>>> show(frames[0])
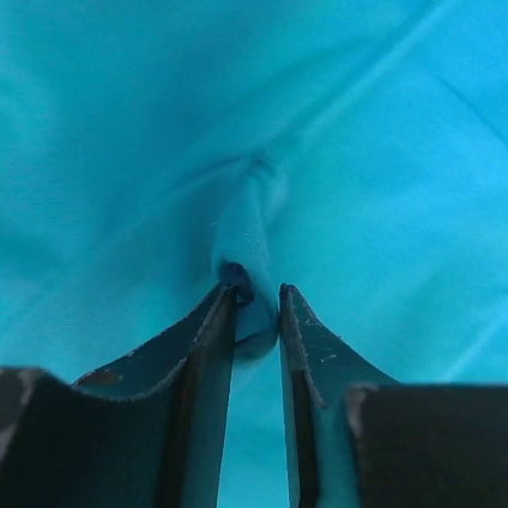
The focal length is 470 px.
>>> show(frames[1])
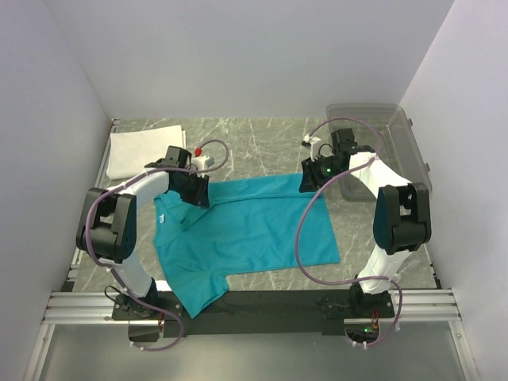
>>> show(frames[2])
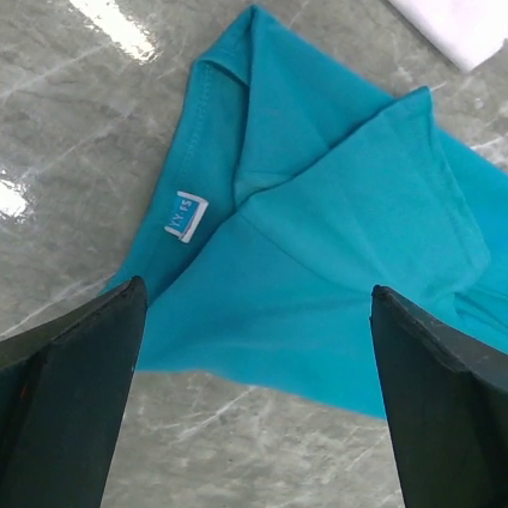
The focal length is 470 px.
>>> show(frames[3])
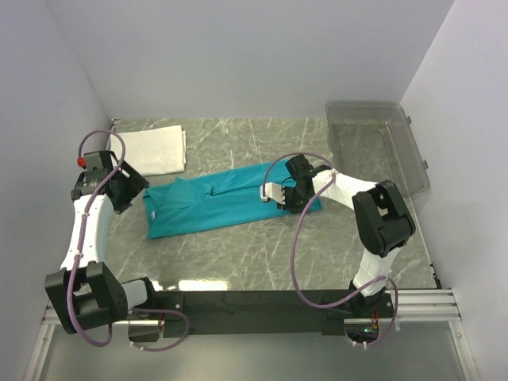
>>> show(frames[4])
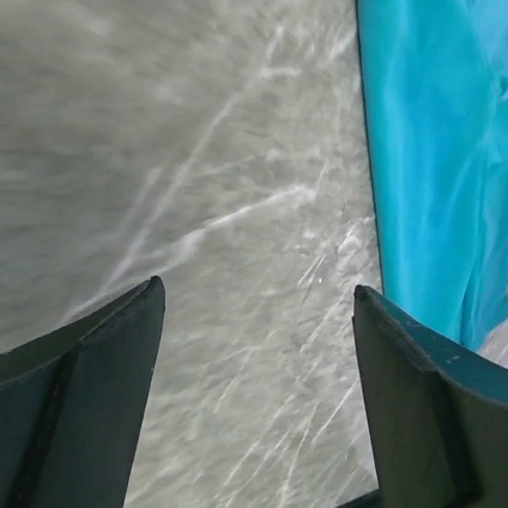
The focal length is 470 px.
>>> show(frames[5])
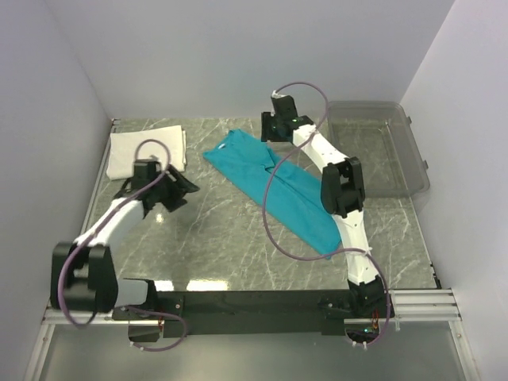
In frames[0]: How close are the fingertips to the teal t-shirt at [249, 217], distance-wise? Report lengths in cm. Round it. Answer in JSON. {"estimate_cm": 3}
